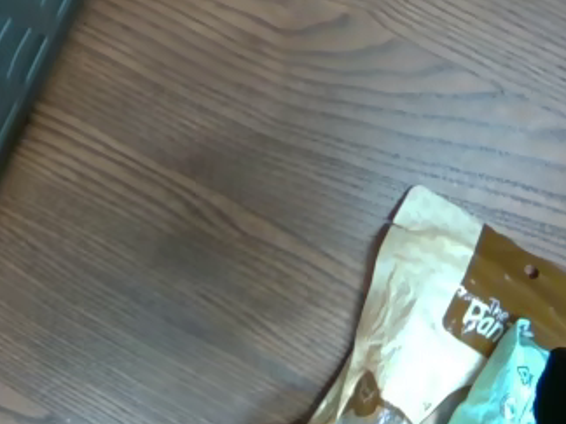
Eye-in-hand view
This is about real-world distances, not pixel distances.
Going straight from pixel (345, 206) to pixel (540, 417) covers 22.4 cm.
The snack bag seen at (460, 349) appears at a camera distance of 29.1 cm.
Relative to the camera, pixel (413, 363) sits at a depth of 29.0 cm.
The distance from the camera to pixel (207, 147) comes out to 32.0 cm.
Relative to the camera, pixel (362, 283) sits at a depth of 32.4 cm.
The Euclidean distance from pixel (362, 283) to the snack bag seen at (460, 349) measures 6.2 cm.
The z-distance from the camera to pixel (88, 246) is 32.8 cm.
